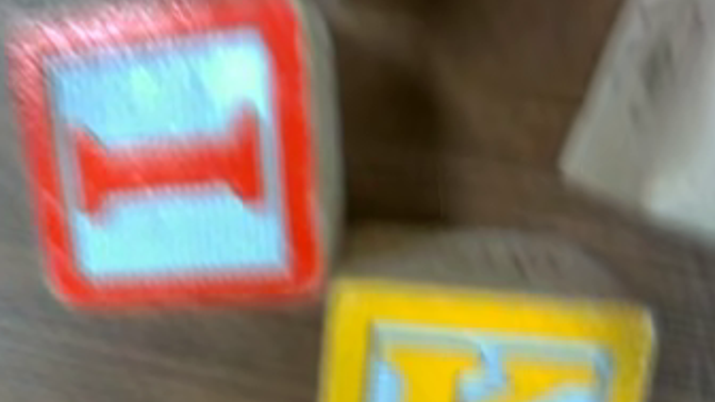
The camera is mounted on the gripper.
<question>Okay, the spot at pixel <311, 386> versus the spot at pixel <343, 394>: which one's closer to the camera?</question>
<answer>spot at pixel <343, 394></answer>
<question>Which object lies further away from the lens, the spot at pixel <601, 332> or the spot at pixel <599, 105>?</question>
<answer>spot at pixel <599, 105></answer>
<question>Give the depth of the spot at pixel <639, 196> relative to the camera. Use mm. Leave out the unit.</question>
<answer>66</answer>
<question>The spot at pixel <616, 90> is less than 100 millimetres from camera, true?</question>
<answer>Yes.</answer>
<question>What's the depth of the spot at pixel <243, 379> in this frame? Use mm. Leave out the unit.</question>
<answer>101</answer>
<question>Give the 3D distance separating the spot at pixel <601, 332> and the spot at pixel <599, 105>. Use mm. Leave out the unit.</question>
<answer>34</answer>
